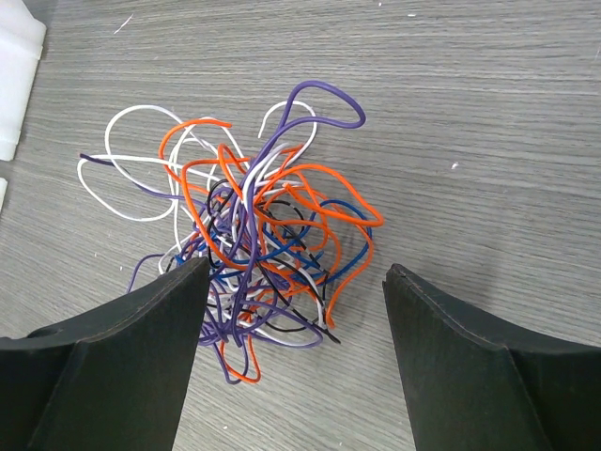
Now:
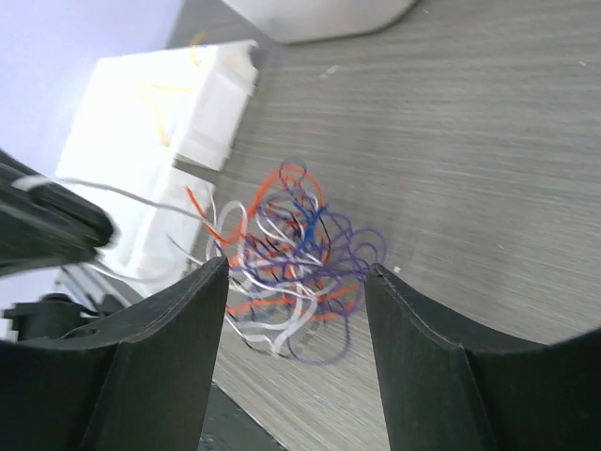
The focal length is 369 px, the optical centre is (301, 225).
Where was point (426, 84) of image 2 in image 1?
[223, 37]
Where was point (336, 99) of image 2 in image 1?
[131, 61]
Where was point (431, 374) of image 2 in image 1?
on the gripper
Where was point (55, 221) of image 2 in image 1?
moved
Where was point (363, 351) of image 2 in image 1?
hidden
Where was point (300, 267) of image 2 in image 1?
moved
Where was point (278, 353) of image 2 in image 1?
hidden
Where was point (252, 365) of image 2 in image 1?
hidden
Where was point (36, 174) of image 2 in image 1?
moved
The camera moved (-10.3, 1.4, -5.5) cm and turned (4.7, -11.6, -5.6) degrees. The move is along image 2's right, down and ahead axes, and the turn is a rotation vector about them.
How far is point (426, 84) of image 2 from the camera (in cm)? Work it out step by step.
In image 1: (223, 37)
Lens distortion: small
With the camera's turn undone = (223, 37) rotated by (-4.7, 11.6, 5.6) degrees = (316, 74)
Disparity in x = 316 - 426 = -110 px
Pixels from centre = 316 - 301 = 15 px
Depth = (focal length * move right - pixels from centre * move ahead) / disparity = (369 * (-10.3) - 15 * (-5.5)) / (-110) = (-3800.7 - (-82.5)) / (-110) = -3718.2 / (-110) = 33.8 cm
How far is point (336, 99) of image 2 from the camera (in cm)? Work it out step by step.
In image 1: (131, 61)
Lens distortion: small
With the camera's turn undone = (131, 61) rotated by (-4.7, 11.6, 5.6) degrees = (232, 94)
Disparity in x = 232 - 336 = -104 px
Pixels from centre = 232 - 301 = -69 px
Depth = (focal length * move right - pixels from centre * move ahead) / disparity = (369 * (-10.3) - (-69) * (-5.5)) / (-104) = (-3800.7 - 379.5) / (-104) = -4180.2 / (-104) = 40.2 cm
